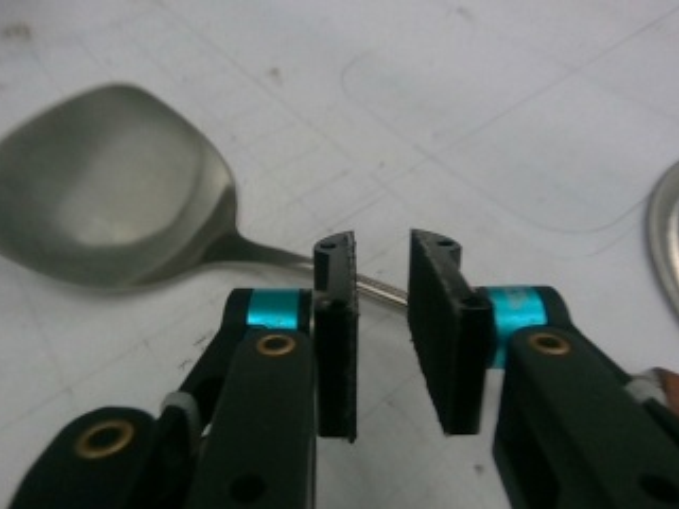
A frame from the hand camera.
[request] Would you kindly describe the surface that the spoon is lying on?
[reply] A whitish surface with faint lines and marks
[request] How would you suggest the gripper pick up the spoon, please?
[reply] Close the jaws firmly around its thin handle, and lift slowly so the wide head doesn't make it tip or twist.
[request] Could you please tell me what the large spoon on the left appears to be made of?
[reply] It appears to be made of a silvery metal, possibly stainless steel.
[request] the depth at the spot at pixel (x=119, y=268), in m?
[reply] 0.155 m
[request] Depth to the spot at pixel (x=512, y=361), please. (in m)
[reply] 0.068 m
